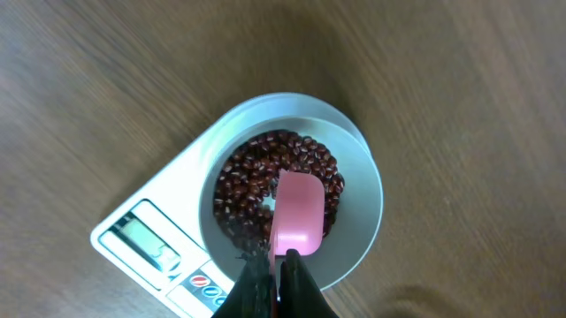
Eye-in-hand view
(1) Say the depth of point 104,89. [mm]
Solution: Depth: 222 mm.
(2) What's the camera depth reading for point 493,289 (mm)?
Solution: It's roughly 342 mm from the lens.
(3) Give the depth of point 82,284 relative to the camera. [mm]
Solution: Maybe 242 mm.
